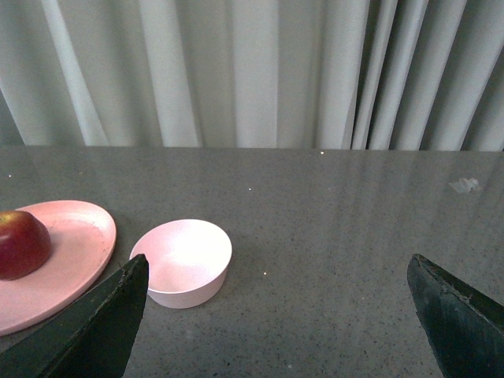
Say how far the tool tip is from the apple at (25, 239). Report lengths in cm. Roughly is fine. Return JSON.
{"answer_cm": 41}
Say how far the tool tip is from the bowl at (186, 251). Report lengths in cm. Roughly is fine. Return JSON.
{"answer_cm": 36}
